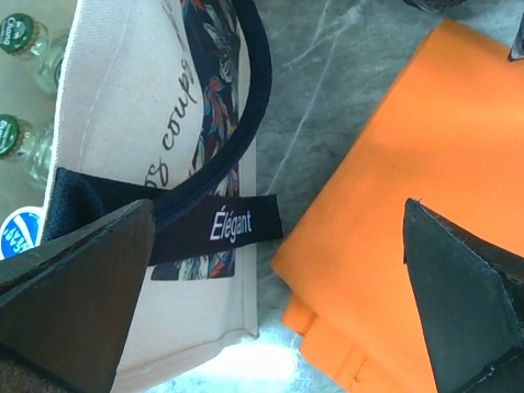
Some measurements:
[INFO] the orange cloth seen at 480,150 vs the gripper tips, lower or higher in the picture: higher
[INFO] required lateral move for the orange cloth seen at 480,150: right
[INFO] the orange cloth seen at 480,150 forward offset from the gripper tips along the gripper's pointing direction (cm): 12.6
